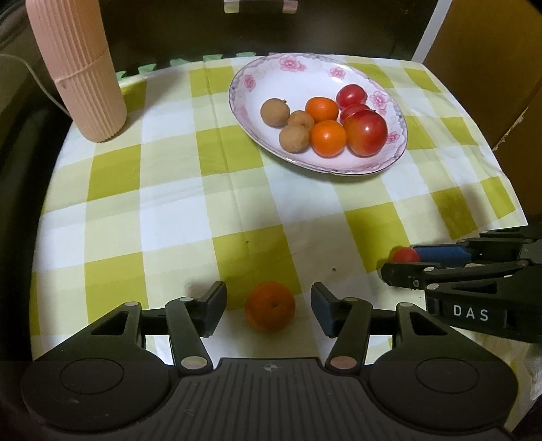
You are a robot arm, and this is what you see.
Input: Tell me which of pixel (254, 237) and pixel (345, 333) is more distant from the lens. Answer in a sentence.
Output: Between pixel (345, 333) and pixel (254, 237), the one that lies farther from the camera is pixel (254, 237).
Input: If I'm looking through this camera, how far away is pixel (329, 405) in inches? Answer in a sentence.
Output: The camera sees pixel (329, 405) at a depth of 1.8 in.
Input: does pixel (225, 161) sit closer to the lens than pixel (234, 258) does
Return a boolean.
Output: false
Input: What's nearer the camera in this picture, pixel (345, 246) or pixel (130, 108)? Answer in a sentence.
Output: For pixel (345, 246) versus pixel (130, 108), closer to the camera is pixel (345, 246).
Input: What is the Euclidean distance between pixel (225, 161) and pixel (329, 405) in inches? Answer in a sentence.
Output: Pixel (225, 161) and pixel (329, 405) sit about 8.1 in from each other.
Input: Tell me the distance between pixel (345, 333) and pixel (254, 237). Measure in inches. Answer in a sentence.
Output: Pixel (345, 333) and pixel (254, 237) are 4.9 in apart.
